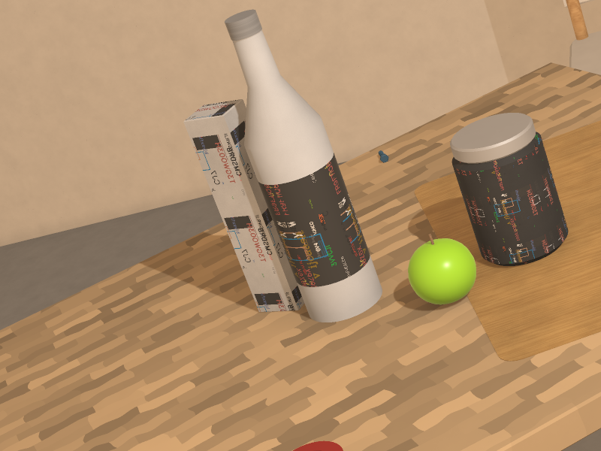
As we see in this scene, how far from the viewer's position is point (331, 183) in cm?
124.3

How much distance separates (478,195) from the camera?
4.059ft

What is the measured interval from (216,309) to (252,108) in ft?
0.88

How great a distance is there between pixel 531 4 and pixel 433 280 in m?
2.82

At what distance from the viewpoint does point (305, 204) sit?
1.24 m

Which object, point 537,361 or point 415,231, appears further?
point 415,231

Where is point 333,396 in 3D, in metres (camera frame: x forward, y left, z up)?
(1.161, -0.028, -0.147)

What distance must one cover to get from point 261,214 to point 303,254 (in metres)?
0.06

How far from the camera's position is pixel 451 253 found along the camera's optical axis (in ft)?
3.98

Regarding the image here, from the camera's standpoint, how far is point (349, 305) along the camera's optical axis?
4.194 feet

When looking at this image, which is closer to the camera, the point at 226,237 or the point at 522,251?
the point at 522,251

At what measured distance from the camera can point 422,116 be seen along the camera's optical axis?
161.61 inches

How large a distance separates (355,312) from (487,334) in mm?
159

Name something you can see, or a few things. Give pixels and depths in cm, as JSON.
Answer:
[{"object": "bottle", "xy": [302, 185], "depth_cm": 123.0}, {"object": "box", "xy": [243, 204], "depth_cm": 129.9}]

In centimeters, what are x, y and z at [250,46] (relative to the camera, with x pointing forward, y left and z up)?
(120.2, 4.5, 16.0)

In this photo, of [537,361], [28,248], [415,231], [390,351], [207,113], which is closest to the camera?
[537,361]

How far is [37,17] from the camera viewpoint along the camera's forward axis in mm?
4199

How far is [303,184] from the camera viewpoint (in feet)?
4.03
